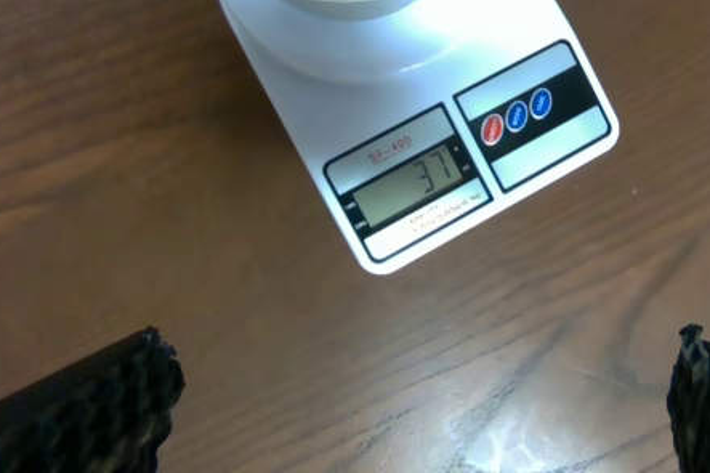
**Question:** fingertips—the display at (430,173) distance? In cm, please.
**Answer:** Around 16.7cm, I'd say.

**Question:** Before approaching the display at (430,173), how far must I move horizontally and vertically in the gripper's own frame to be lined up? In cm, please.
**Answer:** It's 0.1cm right and 3.6cm down.

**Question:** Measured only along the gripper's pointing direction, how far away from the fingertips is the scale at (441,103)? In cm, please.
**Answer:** Approx. 18.0cm.

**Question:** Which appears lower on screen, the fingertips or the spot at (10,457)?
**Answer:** The spot at (10,457) is lower in the frame.

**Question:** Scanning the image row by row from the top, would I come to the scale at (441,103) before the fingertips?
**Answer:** Yes.

